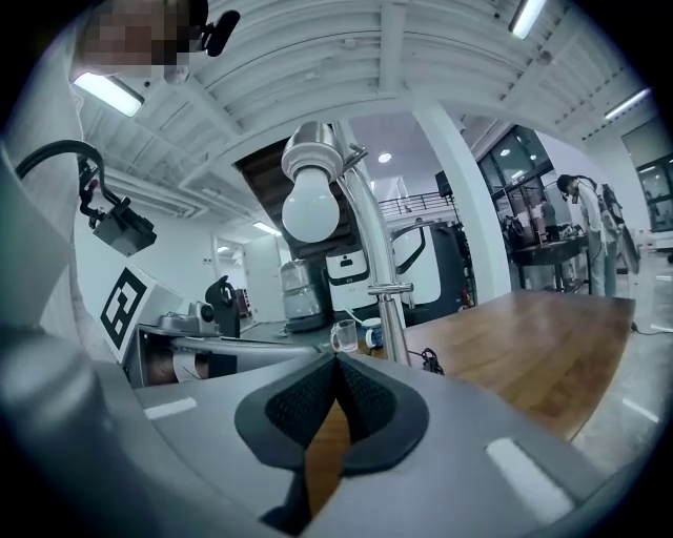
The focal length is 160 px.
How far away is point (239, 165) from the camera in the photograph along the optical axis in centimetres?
163.8

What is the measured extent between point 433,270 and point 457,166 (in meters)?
0.984

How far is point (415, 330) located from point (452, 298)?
1197 mm

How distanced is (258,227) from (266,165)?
2178mm

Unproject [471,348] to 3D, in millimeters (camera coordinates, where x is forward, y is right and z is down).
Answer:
(329, 362, 210)

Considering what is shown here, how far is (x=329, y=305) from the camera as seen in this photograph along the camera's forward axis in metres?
2.474

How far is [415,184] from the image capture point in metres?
6.040

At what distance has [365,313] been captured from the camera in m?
2.001

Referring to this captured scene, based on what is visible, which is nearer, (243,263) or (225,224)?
(225,224)

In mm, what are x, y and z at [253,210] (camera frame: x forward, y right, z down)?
(2863, -1683, -1214)

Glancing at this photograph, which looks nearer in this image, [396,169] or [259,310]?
[259,310]

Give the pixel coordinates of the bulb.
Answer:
(310,209)

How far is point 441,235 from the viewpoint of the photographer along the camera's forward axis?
4.689ft

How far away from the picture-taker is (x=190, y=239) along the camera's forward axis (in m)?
2.086

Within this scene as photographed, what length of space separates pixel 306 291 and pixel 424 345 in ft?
6.546

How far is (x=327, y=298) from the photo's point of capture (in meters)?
2.485

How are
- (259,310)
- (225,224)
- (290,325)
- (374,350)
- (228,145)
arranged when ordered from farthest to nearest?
(259,310), (225,224), (290,325), (228,145), (374,350)

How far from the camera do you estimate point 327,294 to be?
2.504m
